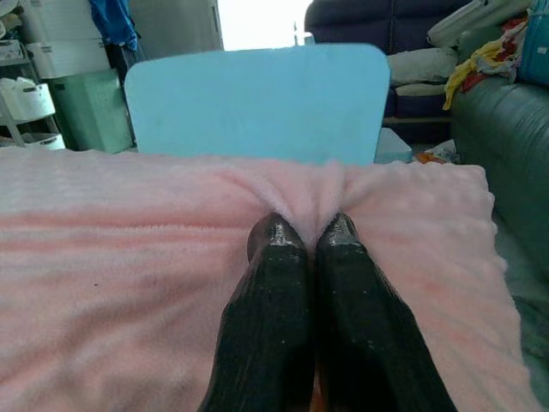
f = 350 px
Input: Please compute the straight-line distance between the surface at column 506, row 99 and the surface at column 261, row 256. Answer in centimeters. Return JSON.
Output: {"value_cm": 127.1}
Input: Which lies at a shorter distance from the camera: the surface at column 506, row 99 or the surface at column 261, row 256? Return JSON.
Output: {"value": "surface at column 261, row 256"}
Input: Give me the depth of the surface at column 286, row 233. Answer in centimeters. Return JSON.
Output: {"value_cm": 8.2}
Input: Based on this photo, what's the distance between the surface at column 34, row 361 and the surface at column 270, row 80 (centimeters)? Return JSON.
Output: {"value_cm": 42.4}
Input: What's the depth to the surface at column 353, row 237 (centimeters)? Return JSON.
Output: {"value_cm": 8.2}
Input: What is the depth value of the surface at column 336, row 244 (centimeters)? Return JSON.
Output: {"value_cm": 7.7}
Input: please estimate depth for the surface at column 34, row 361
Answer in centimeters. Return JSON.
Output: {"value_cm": 8.6}
